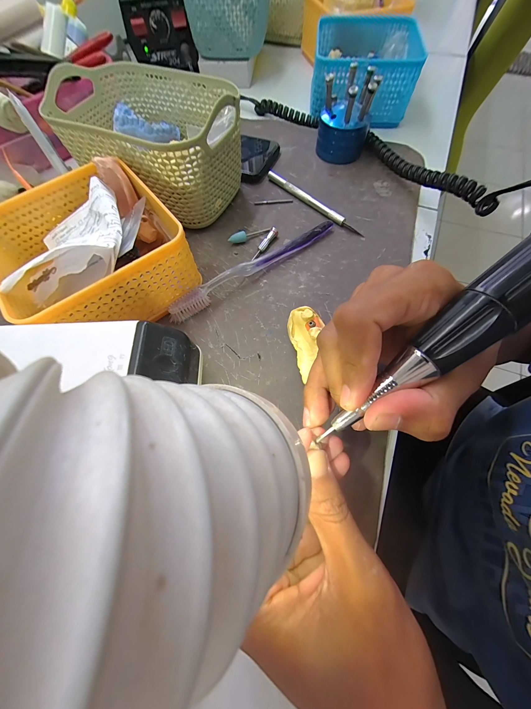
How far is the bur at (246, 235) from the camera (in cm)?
25.8
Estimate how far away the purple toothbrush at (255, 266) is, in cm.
23.6
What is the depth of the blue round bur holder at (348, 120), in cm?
29.4
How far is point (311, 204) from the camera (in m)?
0.271
